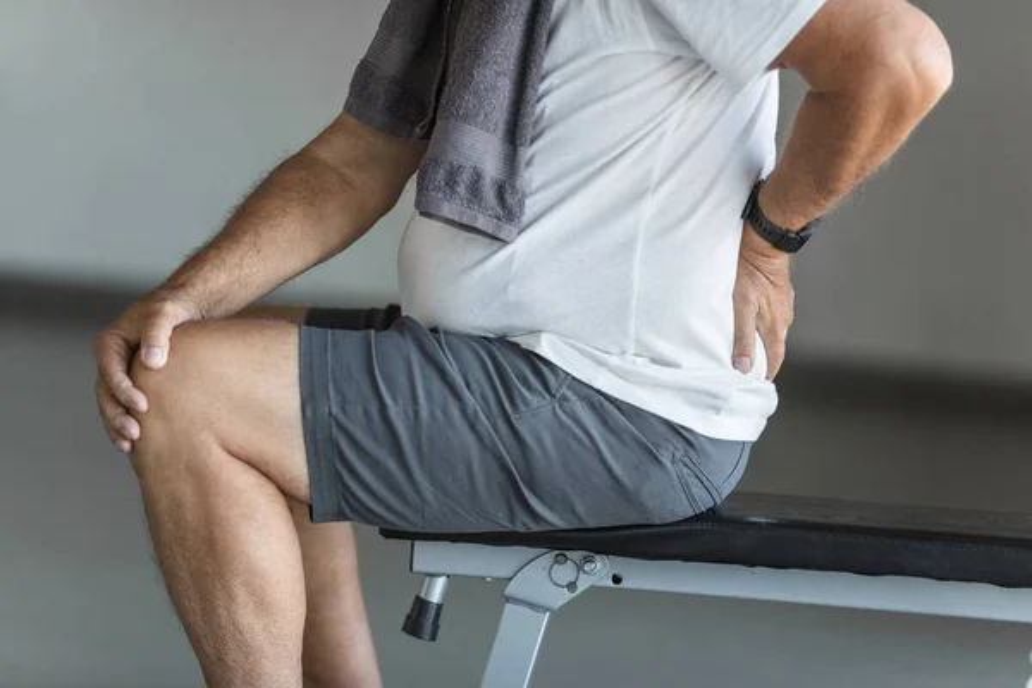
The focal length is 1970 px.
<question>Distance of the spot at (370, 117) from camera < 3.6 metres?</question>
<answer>Yes.</answer>
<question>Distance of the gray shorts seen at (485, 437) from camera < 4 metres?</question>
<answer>Yes.</answer>
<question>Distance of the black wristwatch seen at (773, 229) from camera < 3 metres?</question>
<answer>Yes.</answer>
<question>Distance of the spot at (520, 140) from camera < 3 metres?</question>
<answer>Yes.</answer>
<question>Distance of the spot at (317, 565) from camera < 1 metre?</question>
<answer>No.</answer>
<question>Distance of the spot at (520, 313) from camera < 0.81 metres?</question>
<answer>No.</answer>
